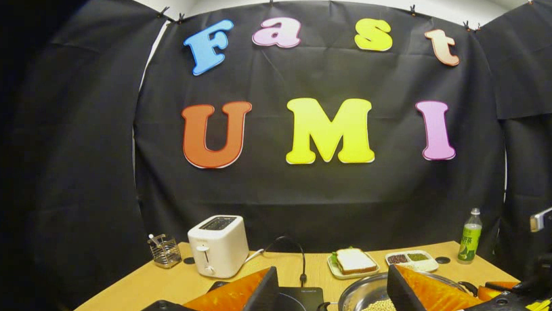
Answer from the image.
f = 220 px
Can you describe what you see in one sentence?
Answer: A wooden table holds a toaster, a plate with bread and greens, a divided dish, a green bottle and a pan, in front of a black curtain with large colourful letters on it.
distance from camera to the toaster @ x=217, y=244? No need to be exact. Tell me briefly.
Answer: The toaster @ x=217, y=244 has a depth from the camera of 50 centimeters.
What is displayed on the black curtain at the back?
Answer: Colourful letters spelling "Fast UMI"
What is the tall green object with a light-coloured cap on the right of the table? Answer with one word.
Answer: Bottle
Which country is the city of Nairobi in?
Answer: Kenya
